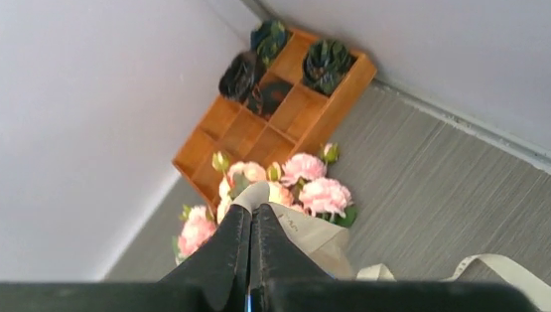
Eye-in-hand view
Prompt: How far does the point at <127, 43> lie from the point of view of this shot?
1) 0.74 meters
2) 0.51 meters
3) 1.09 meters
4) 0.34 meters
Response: 1)

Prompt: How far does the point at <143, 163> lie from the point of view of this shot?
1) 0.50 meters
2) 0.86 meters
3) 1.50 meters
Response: 2)

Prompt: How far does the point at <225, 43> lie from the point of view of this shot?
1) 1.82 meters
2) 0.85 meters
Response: 2)

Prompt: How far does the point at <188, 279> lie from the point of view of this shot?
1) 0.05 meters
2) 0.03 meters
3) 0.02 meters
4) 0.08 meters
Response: 4)

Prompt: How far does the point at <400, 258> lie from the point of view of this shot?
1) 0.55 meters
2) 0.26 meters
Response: 1)

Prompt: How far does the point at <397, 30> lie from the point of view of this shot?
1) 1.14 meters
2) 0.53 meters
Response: 2)

